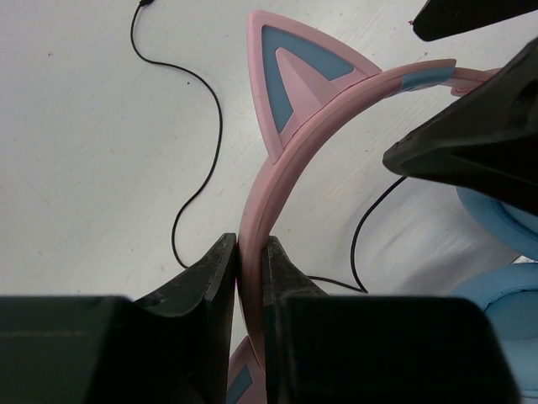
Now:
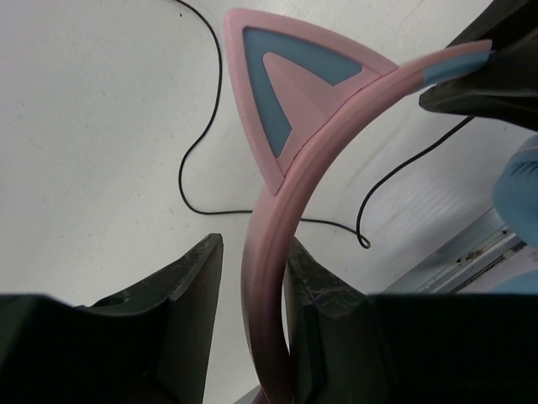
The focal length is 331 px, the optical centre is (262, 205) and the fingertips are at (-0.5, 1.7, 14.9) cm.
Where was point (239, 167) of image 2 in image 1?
[233, 223]
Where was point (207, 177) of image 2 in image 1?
[199, 233]
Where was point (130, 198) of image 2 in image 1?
[123, 252]
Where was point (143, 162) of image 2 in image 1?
[139, 217]
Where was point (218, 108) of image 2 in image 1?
[216, 165]
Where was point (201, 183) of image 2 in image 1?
[193, 239]
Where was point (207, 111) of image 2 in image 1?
[205, 168]
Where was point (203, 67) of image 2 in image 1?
[205, 128]
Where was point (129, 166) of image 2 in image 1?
[126, 220]
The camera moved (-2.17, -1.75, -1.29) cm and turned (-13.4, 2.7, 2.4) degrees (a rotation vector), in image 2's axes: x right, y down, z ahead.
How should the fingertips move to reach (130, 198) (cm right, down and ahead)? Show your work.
Same point in image 1: (123, 252)
Lens distortion: small
With the camera's turn undone = (123, 252) rotated by (13.4, -2.7, -2.4) degrees = (106, 181)
Parallax in x = 106 − 130 = -24 px
Pixels from centre = 106 − 262 = -156 px
Depth = (focal length × move right − pixels from centre × move ahead) ÷ parallax = (331 × (-2.17) − (-156) × (-1.29)) ÷ (-24) = (-718.27 − 201.24) ÷ (-24) = -919.51 ÷ (-24) = 38.3 cm
Right of the camera = (x − centre x) × depth ÷ focal length = (130 − 262) × 38.3 ÷ 331 = -15.3 cm
Down from the camera = (y − centre y) × depth ÷ focal length = (198 − 205) × 38.3 ÷ 331 = -0.8 cm
Offset = (right, down, depth) − fingertips = (-15.3, -0.8, 38.3) − (-0.5, 1.7, 14.9) = (-14.8, -2.5, 23.4) cm
Between the fingers? no
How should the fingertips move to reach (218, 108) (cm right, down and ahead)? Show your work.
Same point in image 1: (216, 165)
Lens distortion: small
With the camera's turn undone = (216, 165) rotated by (13.4, -2.7, -2.4) degrees = (193, 84)
Parallax in x = 193 − 218 = -25 px
Pixels from centre = 193 − 262 = -69 px
Depth = (focal length × move right − pixels from centre × move ahead) ÷ parallax = (331 × (-2.17) − (-69) × (-1.29)) ÷ (-25) = (-718.27 − 89.01) ÷ (-25) = -807.28 ÷ (-25) = 32.3 cm
Right of the camera = (x − centre x) × depth ÷ focal length = (218 − 262) × 32.3 ÷ 331 = -4.3 cm
Down from the camera = (y − centre y) × depth ÷ focal length = (108 − 205) × 32.3 ÷ 331 = -9.5 cm
Offset = (right, down, depth) − fingertips = (-4.3, -9.5, 32.3) − (-0.5, 1.7, 14.9) = (-3.8, -11.2, 17.4) cm
Between the fingers? no
